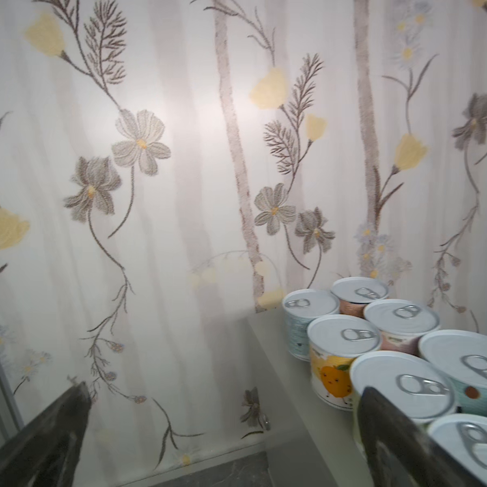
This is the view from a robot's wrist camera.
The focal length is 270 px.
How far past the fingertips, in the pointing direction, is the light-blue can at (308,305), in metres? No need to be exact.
Approx. 0.23 metres.
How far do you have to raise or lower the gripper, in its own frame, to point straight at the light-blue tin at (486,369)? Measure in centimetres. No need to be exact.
Down 10 centimetres.
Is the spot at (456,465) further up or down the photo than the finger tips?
Down.
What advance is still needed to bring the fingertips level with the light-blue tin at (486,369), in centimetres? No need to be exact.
Approx. 9 centimetres.
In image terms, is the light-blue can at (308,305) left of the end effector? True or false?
False.
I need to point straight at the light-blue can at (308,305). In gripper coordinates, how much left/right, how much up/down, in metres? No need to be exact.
Right 0.12 metres, then down 0.15 metres.
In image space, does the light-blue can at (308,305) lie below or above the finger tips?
Above.
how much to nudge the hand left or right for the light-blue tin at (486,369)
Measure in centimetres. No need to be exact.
Right 22 centimetres.
